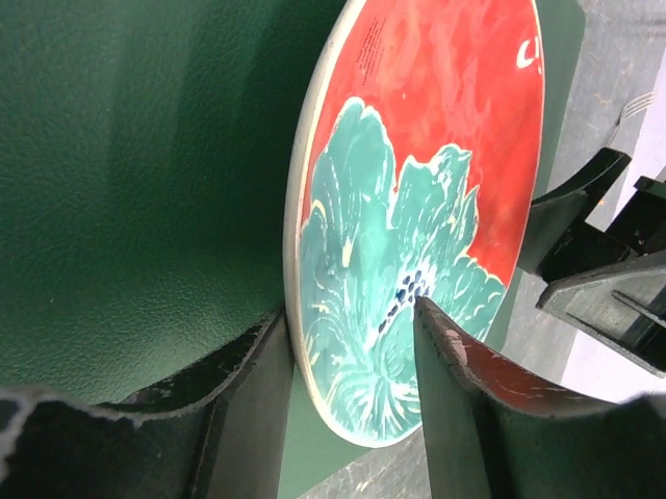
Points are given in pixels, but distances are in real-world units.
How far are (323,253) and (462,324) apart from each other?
0.446 ft

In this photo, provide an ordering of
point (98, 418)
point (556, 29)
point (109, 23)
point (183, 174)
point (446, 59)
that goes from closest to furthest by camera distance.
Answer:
point (98, 418) → point (109, 23) → point (183, 174) → point (446, 59) → point (556, 29)

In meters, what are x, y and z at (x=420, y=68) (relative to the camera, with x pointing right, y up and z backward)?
(0.034, 0.070, -0.171)

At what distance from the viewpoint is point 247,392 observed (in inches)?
3.20

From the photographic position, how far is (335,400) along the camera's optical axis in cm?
15.4

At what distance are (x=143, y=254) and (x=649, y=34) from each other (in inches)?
26.85

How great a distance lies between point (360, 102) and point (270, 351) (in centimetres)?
8.7

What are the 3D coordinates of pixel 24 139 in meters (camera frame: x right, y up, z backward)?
(-0.068, 0.024, -0.102)

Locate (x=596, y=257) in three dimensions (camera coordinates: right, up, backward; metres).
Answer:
(0.172, -0.005, -0.282)

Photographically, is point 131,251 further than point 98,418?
Yes

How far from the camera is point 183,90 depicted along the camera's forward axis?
0.409 feet

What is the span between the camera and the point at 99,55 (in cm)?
10.8

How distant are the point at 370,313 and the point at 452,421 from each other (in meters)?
0.098

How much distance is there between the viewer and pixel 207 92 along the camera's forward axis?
0.130 metres

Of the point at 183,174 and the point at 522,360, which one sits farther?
the point at 522,360

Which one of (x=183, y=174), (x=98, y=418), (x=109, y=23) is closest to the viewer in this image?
(x=98, y=418)

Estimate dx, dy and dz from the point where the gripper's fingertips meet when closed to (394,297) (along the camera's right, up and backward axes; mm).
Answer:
(20, -2, -49)

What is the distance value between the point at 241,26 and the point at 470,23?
0.105m

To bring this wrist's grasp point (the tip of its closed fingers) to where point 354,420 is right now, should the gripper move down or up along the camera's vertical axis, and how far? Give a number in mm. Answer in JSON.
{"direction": "down", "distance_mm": 44}

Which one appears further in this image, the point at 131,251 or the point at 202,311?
the point at 202,311

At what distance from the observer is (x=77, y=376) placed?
0.126 metres

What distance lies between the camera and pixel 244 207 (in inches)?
5.91

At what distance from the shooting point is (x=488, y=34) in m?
0.195

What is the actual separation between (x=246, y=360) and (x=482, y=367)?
0.156 feet

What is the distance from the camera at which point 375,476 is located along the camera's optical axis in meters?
0.288

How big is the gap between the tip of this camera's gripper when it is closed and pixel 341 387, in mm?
31

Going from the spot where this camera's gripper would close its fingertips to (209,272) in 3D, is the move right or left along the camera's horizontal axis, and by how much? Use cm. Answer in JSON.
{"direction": "left", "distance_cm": 4.7}
